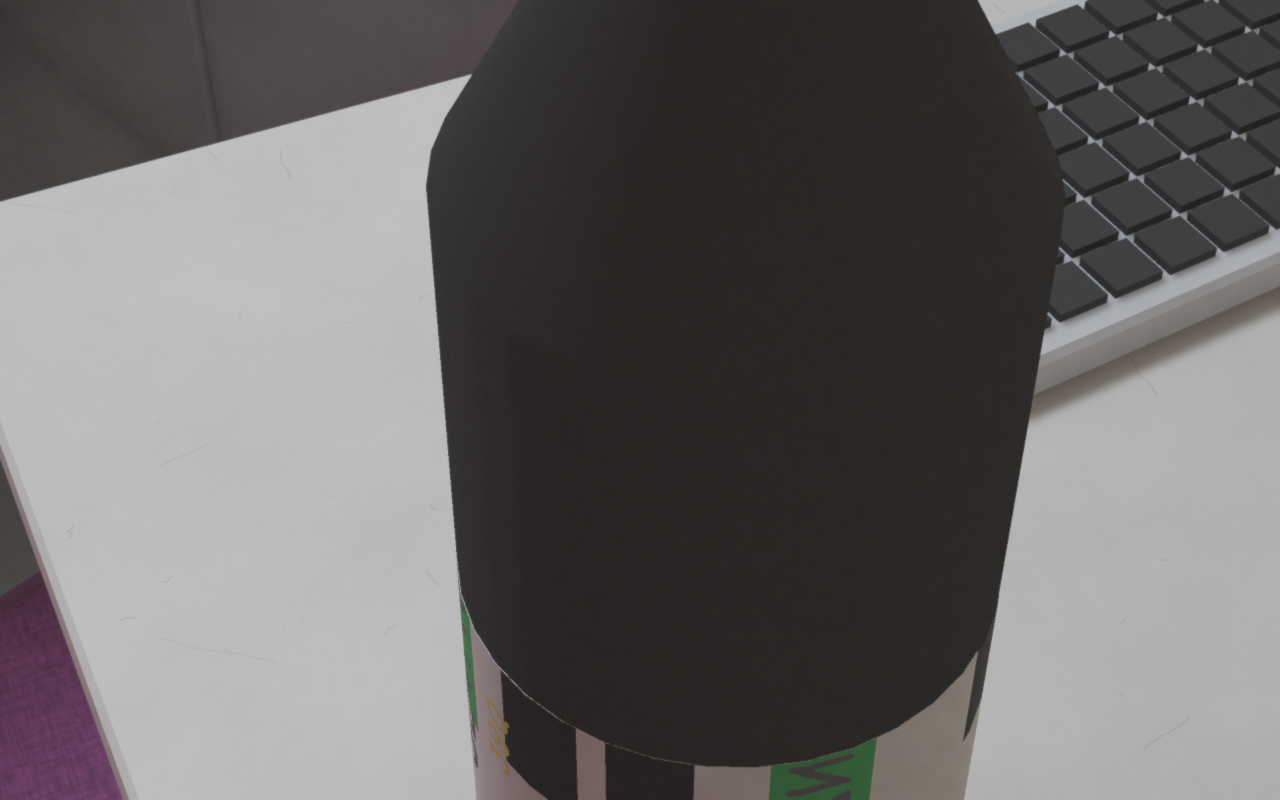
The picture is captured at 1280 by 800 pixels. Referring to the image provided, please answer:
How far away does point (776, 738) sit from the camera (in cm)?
33.7

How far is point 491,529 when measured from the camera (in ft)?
1.088

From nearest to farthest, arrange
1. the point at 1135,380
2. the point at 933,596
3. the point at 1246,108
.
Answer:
the point at 933,596 < the point at 1135,380 < the point at 1246,108

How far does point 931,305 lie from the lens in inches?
11.37

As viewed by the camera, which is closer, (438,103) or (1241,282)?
(1241,282)

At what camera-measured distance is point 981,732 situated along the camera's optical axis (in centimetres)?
53.7

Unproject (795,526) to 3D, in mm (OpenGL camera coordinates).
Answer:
(21, -17, -304)

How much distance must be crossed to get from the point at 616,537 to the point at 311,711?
24.9 centimetres

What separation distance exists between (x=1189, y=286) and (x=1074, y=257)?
0.105ft

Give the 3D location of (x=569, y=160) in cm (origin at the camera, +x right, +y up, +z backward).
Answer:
(-0.9, 3.0, -28.6)

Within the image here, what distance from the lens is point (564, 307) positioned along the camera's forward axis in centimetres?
29.0

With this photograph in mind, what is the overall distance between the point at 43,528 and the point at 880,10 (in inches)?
14.31

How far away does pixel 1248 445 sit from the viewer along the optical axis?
60.4 cm

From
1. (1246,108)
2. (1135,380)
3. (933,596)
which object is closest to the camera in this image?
(933,596)

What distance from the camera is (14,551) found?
5.396ft

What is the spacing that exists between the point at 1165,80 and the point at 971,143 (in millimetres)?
419

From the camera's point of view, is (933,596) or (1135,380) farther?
(1135,380)

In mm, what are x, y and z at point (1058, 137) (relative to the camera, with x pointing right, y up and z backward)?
(122, 76, -668)

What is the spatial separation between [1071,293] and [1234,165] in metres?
0.077

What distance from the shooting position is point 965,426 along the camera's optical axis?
1.002 feet

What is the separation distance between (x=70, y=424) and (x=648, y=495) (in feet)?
1.122

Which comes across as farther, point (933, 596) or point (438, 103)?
point (438, 103)

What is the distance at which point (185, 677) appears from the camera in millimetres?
548
